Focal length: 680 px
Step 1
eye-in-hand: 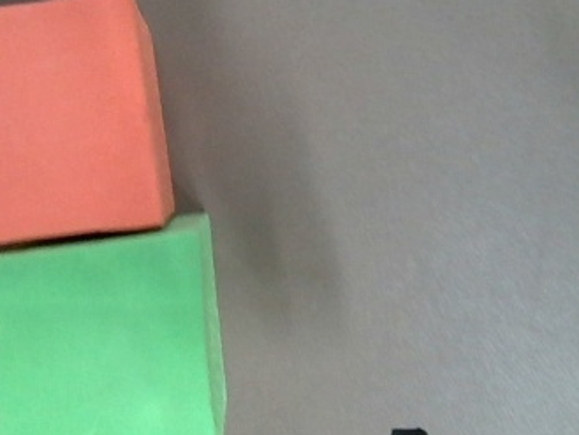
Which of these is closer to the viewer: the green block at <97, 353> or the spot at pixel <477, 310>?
The green block at <97, 353>
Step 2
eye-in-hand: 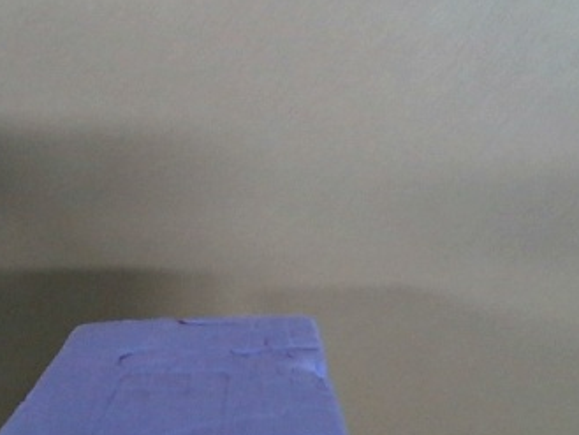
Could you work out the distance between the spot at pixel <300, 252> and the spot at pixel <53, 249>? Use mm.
91 mm
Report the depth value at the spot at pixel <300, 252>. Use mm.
249 mm
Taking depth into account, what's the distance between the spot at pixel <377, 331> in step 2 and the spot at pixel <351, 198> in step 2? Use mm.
52 mm
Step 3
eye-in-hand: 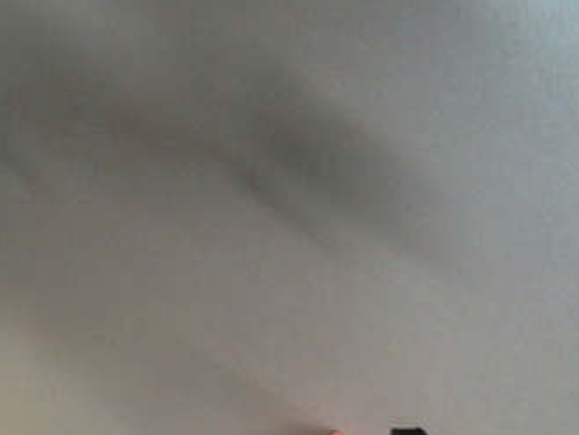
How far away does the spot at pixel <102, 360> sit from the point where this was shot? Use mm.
322 mm
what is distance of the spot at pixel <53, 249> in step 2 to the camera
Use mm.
247 mm
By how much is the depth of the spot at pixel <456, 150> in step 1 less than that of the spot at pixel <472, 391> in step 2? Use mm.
43 mm
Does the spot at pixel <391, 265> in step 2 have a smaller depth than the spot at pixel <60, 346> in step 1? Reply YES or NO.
NO
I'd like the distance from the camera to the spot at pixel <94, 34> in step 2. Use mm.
229 mm
